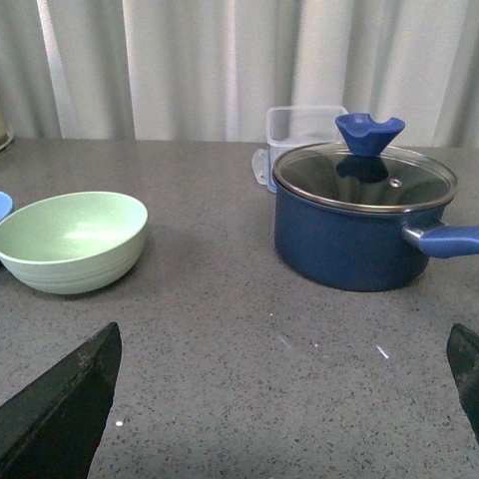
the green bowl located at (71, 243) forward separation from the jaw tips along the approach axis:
28.7cm.
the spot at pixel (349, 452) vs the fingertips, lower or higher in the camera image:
Lower.
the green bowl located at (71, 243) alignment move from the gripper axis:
Left 19.2cm, down 14.0cm.
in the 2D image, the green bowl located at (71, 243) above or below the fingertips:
Above.
